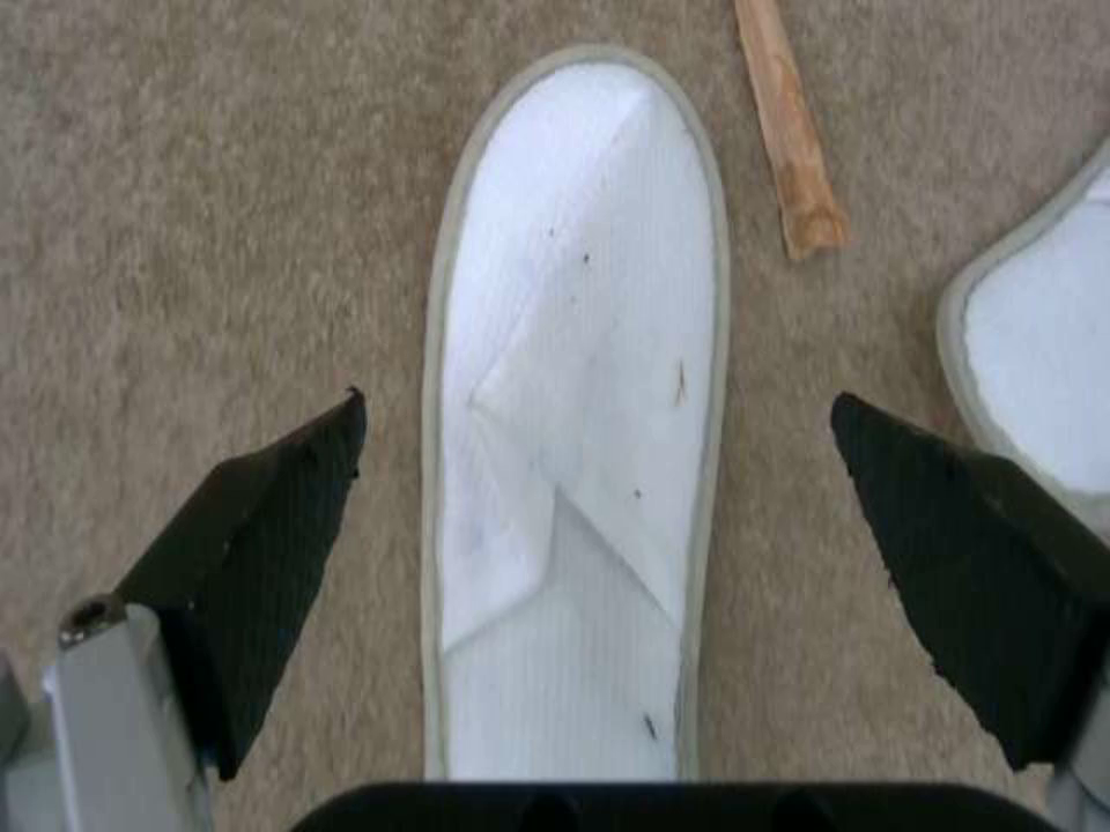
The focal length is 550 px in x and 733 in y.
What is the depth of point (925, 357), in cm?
21.5
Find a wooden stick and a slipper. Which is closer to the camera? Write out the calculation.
Wooden stick: at (815, 223), depth ≈ 21.2 cm
Slipper: at (576, 354), depth ≈ 17.6 cm
Comparison: 17.6 < 21.2
Closer to the camera: slipper
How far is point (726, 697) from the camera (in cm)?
18.6
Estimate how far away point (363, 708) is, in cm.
17.7
